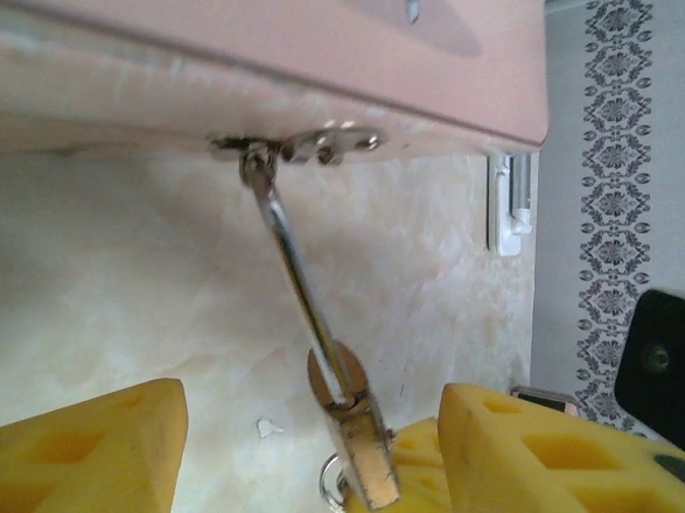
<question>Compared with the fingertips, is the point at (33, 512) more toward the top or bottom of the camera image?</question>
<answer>Bottom.</answer>
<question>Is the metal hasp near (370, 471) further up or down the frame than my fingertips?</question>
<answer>Down.</answer>
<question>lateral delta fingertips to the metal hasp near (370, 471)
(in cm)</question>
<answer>Right by 1.2 cm.</answer>
